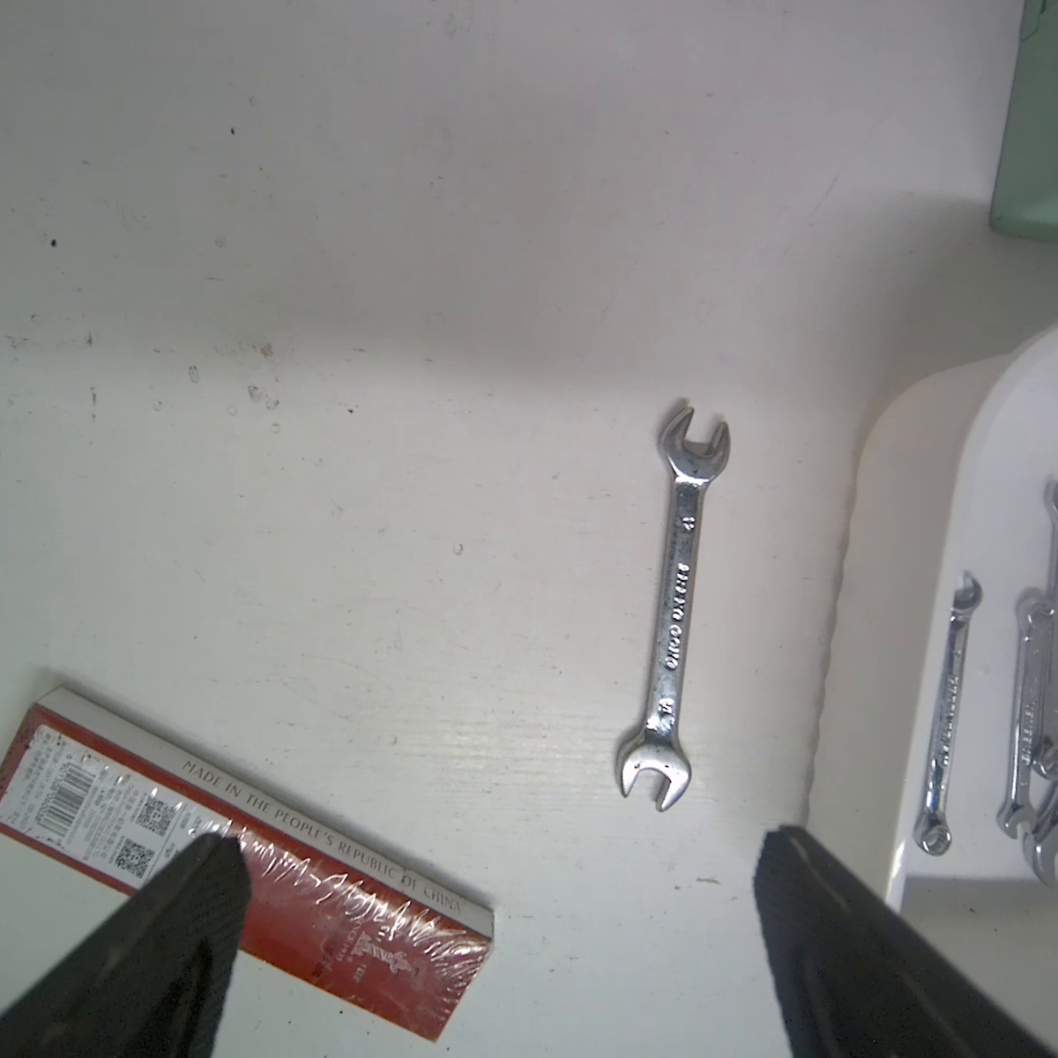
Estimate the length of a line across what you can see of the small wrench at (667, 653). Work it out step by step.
Real size ≈ 12.3 cm
Edge pixels: (654, 770), (692, 446)
Apparent size = sqrt((692 - 654)^2 + (770 - 446)^2) = 326 px
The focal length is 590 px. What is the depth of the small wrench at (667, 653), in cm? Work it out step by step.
Distance from the camera = focal length * real size / apparent size = 590 * 12.3 / 326 = 22.3 cm
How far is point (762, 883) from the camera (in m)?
0.096
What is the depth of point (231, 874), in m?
0.092
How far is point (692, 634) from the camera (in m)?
0.241
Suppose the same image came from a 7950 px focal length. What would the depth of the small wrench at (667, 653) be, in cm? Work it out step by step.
Distance from the camera = focal length * real size / apparent size = 7950 * 12.3 / 326 = 300.0 cm
